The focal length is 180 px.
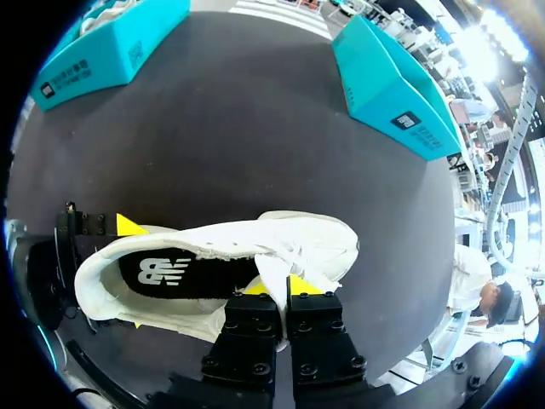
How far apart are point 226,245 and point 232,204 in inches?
4.20

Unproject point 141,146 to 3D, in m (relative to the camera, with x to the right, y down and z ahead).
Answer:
(-0.186, -0.083, 0.168)

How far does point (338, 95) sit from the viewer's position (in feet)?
0.98

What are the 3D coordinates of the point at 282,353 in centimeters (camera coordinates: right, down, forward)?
(-0.3, 20.8, 19.9)

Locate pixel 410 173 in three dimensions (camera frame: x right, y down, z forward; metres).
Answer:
(0.312, -0.090, 0.362)

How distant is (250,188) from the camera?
0.715 feet

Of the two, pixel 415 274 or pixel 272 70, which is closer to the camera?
pixel 272 70

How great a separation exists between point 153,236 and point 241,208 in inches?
4.82

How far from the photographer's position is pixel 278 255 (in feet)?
0.40

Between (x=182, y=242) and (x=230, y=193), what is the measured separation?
0.388 ft

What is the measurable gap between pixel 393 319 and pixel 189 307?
0.41 meters

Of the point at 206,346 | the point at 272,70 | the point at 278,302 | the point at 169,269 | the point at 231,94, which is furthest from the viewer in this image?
the point at 272,70

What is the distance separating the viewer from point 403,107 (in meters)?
0.24

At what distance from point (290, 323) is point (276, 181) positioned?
7.23 inches

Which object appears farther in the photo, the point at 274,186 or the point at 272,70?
the point at 272,70

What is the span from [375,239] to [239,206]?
235 millimetres

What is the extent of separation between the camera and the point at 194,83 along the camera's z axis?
19.8 centimetres

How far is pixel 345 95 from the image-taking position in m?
0.30

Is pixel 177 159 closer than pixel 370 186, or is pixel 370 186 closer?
pixel 177 159

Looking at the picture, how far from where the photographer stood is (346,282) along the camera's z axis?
256mm

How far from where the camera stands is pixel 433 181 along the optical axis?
1.406 feet

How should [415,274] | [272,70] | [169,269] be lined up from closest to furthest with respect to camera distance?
[169,269], [272,70], [415,274]

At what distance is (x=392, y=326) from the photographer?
0.30 metres
